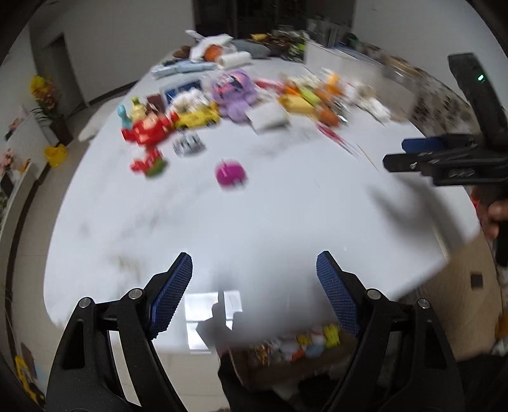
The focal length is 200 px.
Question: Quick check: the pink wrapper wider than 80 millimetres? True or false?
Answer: false

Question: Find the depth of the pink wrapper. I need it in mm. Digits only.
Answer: 216

